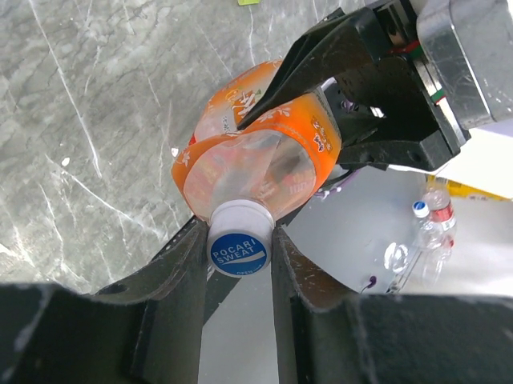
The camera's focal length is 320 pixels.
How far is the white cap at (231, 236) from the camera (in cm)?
13.6
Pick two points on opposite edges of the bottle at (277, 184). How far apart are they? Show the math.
Real span ≈ 8.9 cm
Edge pixels: (200, 218), (336, 159)
Span in pixels = √((336 − 200)² + (218 − 159)²) = 148 px
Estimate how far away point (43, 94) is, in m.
0.26
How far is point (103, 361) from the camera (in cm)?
2.9
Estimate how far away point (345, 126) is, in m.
0.21
